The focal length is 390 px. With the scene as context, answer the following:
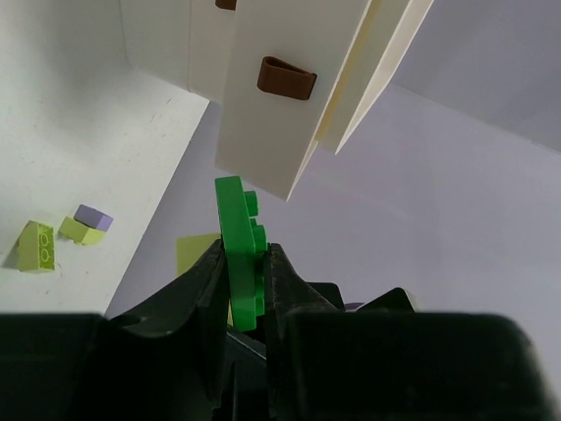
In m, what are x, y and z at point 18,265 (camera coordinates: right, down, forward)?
(-0.257, 0.054, 0.363)

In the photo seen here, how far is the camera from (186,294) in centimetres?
9.1

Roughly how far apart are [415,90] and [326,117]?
1.624ft

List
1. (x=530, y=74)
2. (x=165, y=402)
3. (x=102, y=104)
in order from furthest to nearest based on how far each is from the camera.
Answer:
(x=530, y=74) > (x=102, y=104) > (x=165, y=402)

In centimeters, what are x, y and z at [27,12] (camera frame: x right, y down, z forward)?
(-18.5, -14.4, 26.8)

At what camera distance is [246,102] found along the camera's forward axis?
0.935 ft

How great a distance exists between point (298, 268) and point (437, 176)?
33.2 cm

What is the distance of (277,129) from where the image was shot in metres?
0.29

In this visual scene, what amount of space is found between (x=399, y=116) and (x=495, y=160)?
20.9 cm

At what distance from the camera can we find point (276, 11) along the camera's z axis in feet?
0.75

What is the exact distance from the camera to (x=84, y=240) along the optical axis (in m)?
0.43

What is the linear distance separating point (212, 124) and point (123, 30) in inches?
15.93

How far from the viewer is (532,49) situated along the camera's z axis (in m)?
0.58

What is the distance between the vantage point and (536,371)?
3.2 centimetres

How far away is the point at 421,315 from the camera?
0.04 meters

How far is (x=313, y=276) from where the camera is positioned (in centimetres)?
75.2

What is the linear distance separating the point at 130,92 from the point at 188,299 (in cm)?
42.6

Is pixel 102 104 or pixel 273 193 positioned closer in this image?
pixel 273 193

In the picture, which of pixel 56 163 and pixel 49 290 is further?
pixel 49 290

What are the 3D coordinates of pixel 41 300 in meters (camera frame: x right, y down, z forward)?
(-0.292, 0.110, 0.455)

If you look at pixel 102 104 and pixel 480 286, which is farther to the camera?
pixel 480 286

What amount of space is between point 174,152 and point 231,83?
1.378 feet

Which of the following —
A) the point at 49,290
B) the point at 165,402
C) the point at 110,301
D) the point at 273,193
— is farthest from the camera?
the point at 110,301
